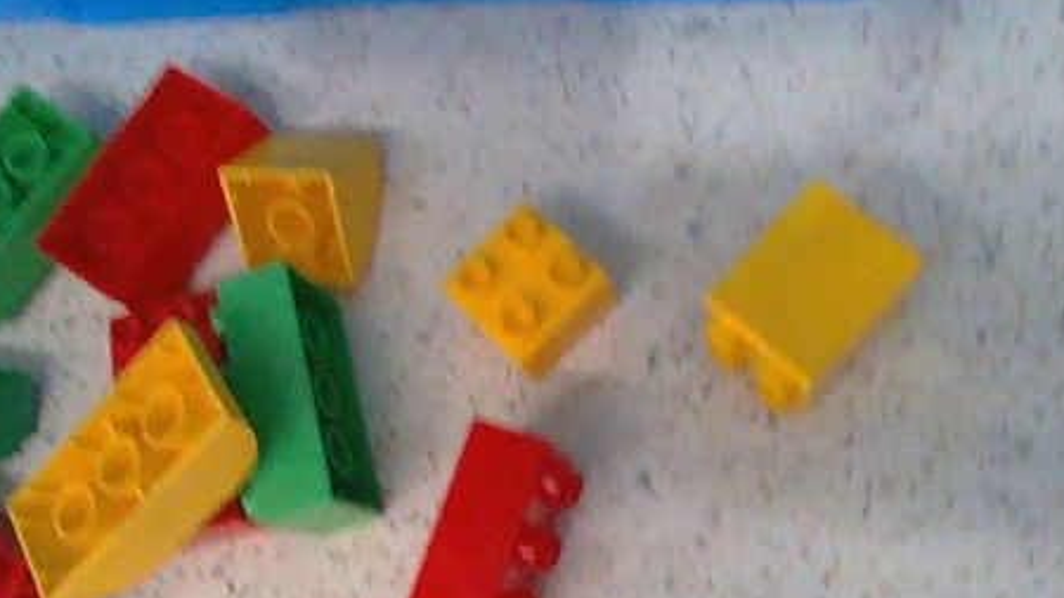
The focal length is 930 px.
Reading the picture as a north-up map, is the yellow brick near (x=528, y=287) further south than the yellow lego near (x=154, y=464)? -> no
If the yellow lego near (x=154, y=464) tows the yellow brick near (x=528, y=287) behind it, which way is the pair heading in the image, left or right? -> left
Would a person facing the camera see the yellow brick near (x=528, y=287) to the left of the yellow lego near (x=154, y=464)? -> yes
